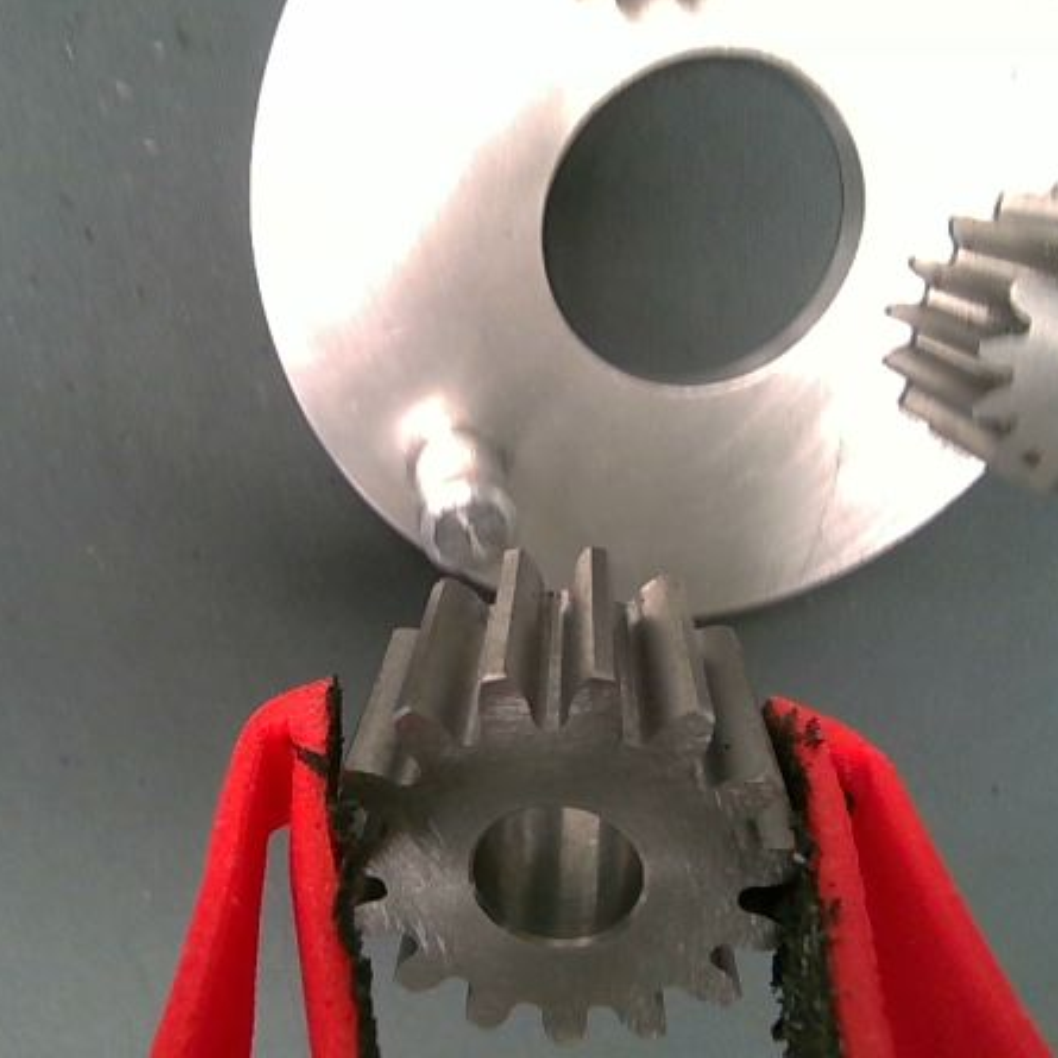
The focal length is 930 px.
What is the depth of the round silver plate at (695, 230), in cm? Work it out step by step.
Actual size ≈ 9.8 cm
Endpoints: (695, 8), (695, 602)
Apparent size = 602 − 8 = 594 px
Depth = focal length × actual size ÷ apparent size = 930 × 9.8 ÷ 594 = 15.3 cm
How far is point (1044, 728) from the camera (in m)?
0.20
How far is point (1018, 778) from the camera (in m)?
0.20
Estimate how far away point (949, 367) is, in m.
0.14
